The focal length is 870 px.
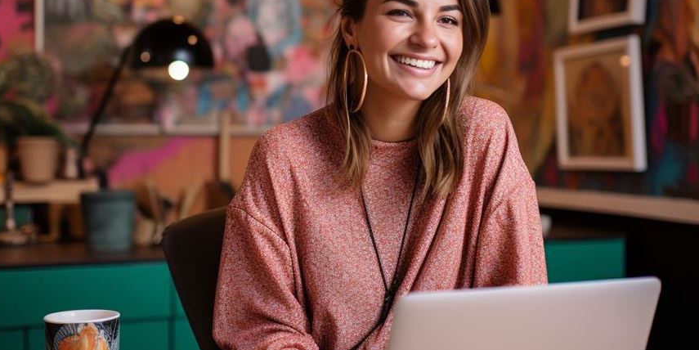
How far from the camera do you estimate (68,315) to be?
1140 millimetres

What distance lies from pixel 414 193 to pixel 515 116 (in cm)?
188

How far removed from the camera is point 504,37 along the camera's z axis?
3381 millimetres

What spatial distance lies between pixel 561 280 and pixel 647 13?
866mm

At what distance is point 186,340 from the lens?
2588 millimetres

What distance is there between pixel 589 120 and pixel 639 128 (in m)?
0.23

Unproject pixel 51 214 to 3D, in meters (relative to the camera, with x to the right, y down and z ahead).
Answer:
(-0.99, 0.13, 2.90)

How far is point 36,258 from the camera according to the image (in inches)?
97.6

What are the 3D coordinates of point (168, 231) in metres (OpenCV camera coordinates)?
(-0.30, 0.09, 1.45)

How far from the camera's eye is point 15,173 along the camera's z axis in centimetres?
285

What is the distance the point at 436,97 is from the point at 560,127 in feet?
5.03

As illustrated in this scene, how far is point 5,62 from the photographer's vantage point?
110 inches

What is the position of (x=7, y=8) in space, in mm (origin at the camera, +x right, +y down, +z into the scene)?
(-1135, -553, 2888)

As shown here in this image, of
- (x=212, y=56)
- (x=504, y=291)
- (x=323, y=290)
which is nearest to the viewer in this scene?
(x=504, y=291)

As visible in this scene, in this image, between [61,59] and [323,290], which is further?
[61,59]

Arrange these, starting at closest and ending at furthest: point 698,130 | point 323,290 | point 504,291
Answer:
point 504,291 → point 323,290 → point 698,130

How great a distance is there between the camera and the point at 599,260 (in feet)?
9.20

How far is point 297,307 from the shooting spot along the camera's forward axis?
141cm

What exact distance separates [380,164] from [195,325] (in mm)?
422

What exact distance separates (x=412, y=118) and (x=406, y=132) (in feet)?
0.08

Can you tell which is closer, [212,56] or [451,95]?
[451,95]

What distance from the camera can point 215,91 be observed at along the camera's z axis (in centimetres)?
316

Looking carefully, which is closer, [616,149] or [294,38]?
[616,149]
